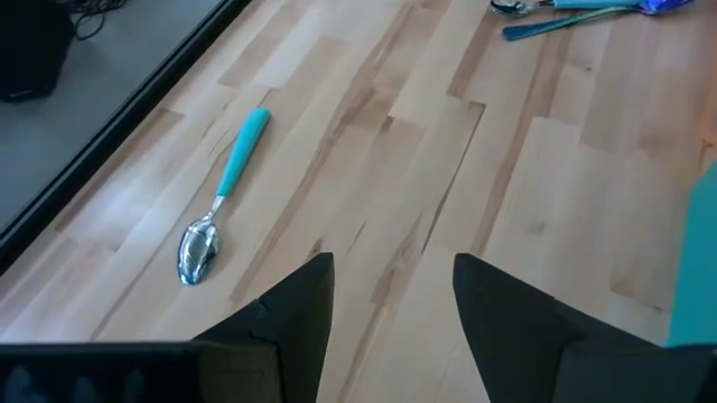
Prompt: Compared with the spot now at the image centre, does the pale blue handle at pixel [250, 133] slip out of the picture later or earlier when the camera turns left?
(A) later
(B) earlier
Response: (A) later

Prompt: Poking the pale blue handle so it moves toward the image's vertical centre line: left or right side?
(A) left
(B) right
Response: (A) left

